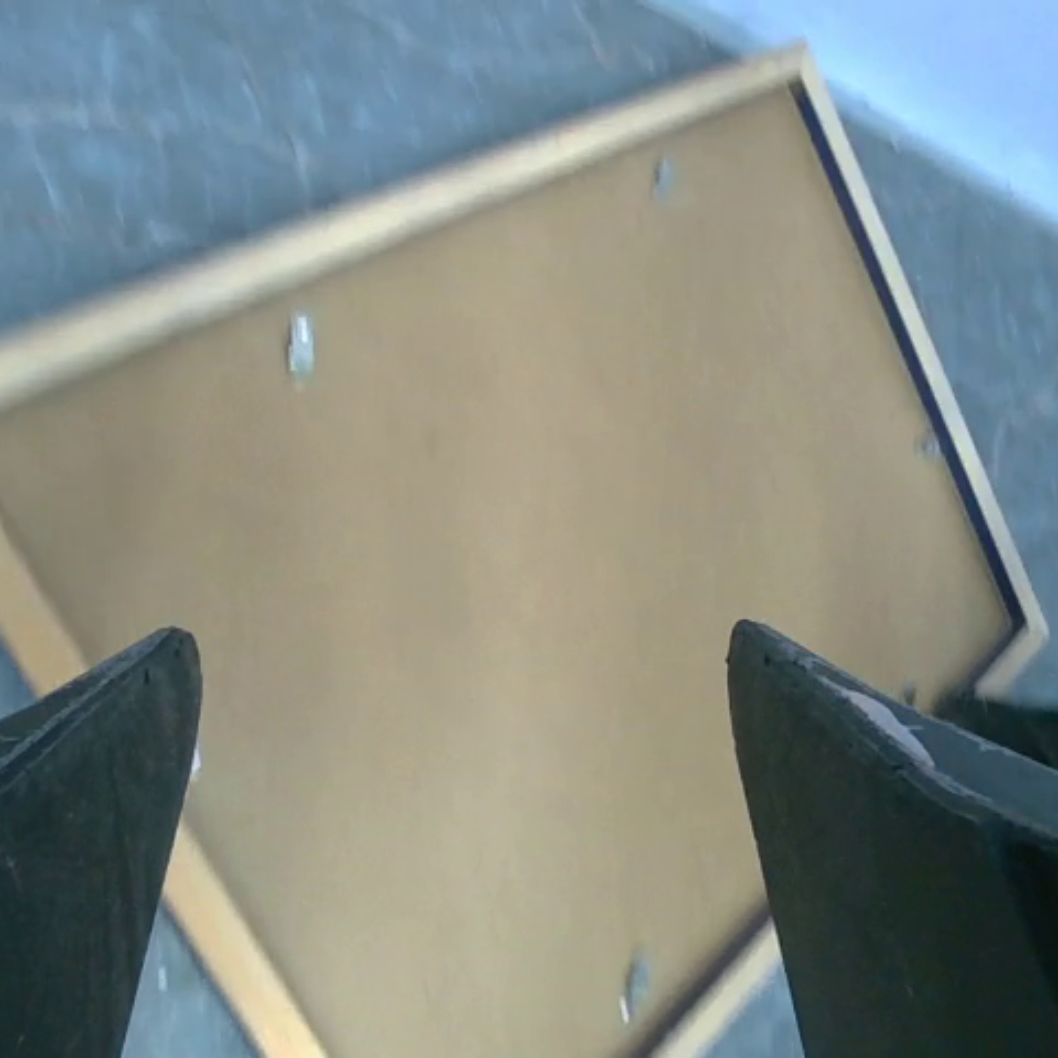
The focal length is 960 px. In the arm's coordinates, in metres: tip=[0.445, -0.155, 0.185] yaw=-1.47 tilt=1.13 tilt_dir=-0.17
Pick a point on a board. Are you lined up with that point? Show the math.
Board: pixel (605, 441)
Going straight down, the gripper lands at: (191, 675)
Error right in the picture ≈ 0.162 m
Error up in the picture ≈ 0.096 m
Picture right, in the arm's axes = (cos(yaw), sin(yaw)) = (cos(-1.47), sin(-1.47)) = (0.101, -0.995)
Picture up, in the arm's axes = (-sin(yaw), cos(yaw)) = (0.995, 0.101)
Move = error right × picture right + error up × picture up = 0.162 × (0.101, -0.995) + 0.096 × (0.995, 0.101) = (0.112, -0.151) m
Target = tip + move = (0.445, -0.155) + (0.112, -0.151) = (0.557, -0.306) m
Distance to move = √(0.112² + (-0.151)²) = 0.188 m
Lined up (within 0.02 m)? 0.188 ≥ 0.02, so no
